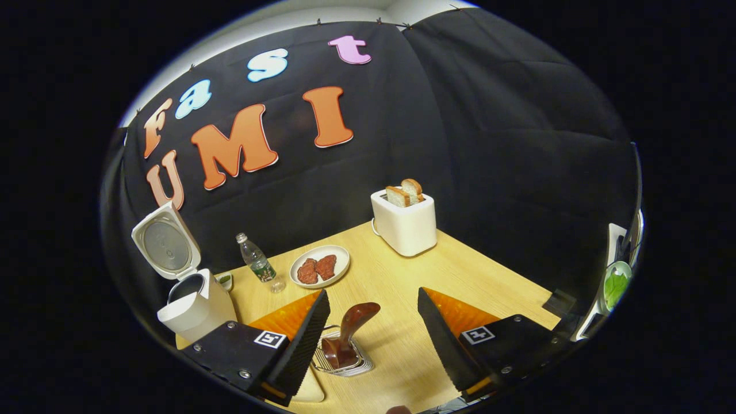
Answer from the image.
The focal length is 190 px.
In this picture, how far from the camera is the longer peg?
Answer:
There isn't a longer peg in this view.
farther from camera: the point at (282, 213) than the bottle? Yes or no?
Answer:
yes
